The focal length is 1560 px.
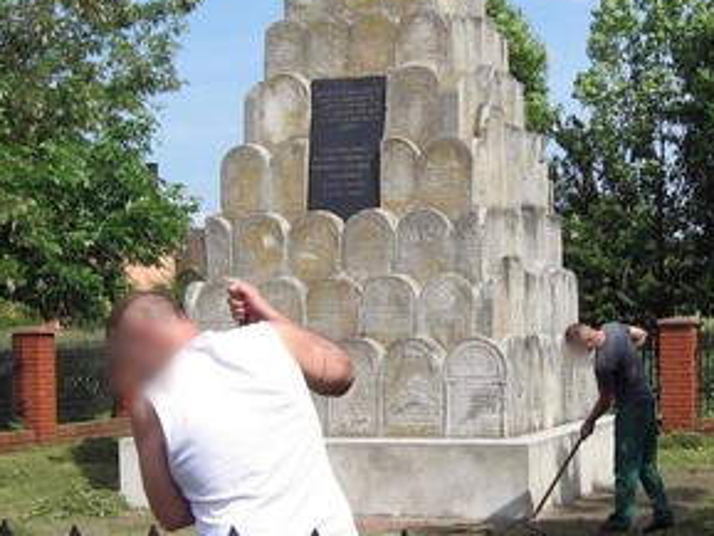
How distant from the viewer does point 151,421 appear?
13.0ft

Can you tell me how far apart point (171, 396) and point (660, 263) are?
29498 mm

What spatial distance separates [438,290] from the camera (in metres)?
13.3

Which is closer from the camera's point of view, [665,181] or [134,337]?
[134,337]

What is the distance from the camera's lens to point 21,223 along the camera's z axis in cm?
2669

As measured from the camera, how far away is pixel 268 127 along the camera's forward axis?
46.8ft

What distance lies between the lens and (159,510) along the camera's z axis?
4.07 meters

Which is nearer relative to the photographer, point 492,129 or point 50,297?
point 492,129

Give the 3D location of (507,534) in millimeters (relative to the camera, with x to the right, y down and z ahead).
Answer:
(1164, 2063, 12024)

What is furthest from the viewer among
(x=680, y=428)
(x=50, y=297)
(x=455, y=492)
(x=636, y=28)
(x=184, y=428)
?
(x=636, y=28)

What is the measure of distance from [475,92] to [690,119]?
1879cm

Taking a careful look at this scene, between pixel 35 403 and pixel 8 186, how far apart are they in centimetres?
676

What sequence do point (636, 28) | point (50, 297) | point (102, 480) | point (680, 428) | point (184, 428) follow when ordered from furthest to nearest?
point (636, 28) → point (50, 297) → point (680, 428) → point (102, 480) → point (184, 428)

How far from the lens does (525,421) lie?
13.4 meters

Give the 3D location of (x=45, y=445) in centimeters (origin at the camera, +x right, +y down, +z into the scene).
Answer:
(-423, 243, 2182)

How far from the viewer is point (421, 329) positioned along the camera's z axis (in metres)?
13.4

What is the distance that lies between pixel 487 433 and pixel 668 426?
831 cm

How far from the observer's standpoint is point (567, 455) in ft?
45.3

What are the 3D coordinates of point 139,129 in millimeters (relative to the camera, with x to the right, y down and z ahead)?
(-4539, -2905, 33435)

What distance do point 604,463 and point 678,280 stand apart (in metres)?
17.5

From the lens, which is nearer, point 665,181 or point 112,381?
point 112,381

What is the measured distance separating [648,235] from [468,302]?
811 inches

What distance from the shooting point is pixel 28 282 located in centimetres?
2974
